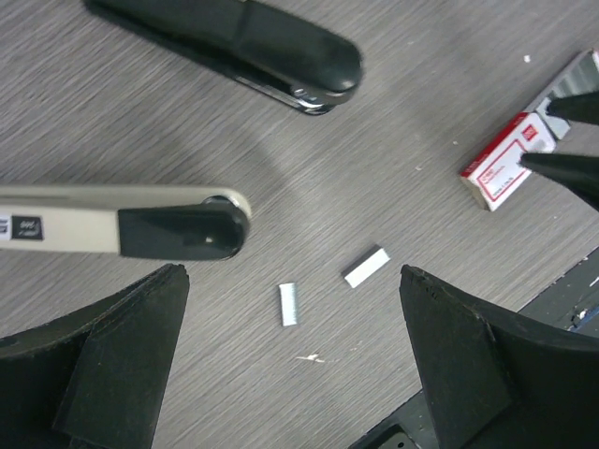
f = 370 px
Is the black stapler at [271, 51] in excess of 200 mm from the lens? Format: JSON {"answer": false}
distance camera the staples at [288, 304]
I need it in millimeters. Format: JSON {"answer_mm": 271}
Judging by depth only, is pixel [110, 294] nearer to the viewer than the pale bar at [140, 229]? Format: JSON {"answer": false}
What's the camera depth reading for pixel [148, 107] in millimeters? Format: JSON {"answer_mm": 218}
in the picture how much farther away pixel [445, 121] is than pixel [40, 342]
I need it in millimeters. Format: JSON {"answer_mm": 196}
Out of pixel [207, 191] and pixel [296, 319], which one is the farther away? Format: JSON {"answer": "pixel [296, 319]"}
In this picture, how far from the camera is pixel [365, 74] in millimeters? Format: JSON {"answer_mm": 244}
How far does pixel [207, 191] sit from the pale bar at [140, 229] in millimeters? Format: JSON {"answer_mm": 58}
